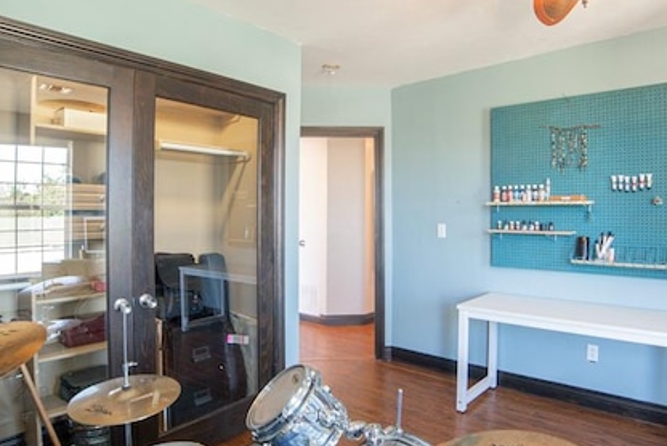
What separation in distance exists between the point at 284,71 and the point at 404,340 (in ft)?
8.14

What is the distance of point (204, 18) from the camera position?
7.83ft

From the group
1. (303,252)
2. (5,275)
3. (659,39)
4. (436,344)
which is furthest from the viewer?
(303,252)

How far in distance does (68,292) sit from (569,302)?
2.98 metres

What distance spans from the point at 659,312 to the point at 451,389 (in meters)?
1.48

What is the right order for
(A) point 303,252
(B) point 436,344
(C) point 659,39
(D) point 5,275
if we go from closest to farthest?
(D) point 5,275, (C) point 659,39, (B) point 436,344, (A) point 303,252

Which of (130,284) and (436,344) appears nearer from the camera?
(130,284)

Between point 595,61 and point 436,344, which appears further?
point 436,344

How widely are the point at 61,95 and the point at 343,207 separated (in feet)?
11.5

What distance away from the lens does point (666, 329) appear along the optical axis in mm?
2072

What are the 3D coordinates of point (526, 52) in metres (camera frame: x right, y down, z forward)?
(1.39, -1.22, 2.91)

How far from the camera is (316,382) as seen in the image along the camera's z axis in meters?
1.43

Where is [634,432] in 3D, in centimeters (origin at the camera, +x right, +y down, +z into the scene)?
(181, 126, 238)

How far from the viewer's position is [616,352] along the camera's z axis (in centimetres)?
261

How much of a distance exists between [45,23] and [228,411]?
2161 millimetres

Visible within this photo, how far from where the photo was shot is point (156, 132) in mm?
2223

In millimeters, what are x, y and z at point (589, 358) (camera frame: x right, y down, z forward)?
(1744, 920, 2717)

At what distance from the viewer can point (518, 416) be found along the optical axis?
2623 mm

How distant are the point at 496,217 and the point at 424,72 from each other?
132cm

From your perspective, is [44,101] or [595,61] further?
[595,61]

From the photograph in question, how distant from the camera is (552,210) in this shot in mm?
2900

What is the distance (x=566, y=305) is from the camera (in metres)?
2.69

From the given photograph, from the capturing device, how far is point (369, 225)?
5176 millimetres
